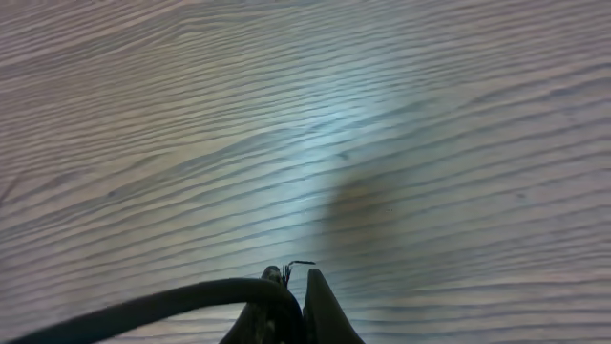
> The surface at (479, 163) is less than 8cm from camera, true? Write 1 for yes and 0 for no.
0
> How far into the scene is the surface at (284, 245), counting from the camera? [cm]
Close to 21.4cm.
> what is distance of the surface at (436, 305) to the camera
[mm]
Around 201mm.
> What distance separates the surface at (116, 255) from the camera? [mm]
232mm.
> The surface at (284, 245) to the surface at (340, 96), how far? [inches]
Just about 4.2in.
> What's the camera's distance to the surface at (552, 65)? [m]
The camera is 0.188m from the surface at (552, 65).
